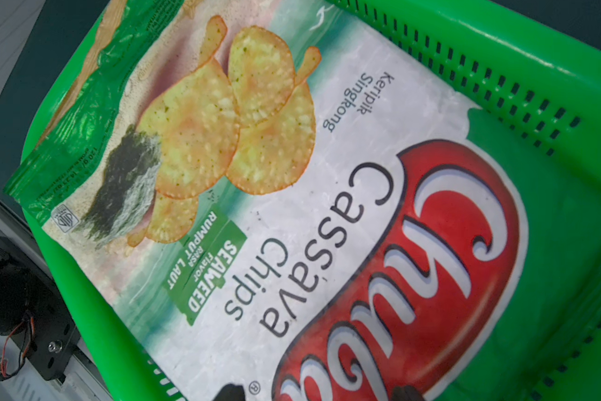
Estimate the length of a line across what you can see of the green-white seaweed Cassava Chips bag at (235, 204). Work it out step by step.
Real size ~ 29.9 cm
Edges: (73, 94), (523, 400)
Apparent size = sqrt((523 - 73)**2 + (400 - 94)**2) = 544 px
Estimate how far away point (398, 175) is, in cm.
13.5
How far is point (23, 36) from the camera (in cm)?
49.1
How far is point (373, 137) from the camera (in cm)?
14.1
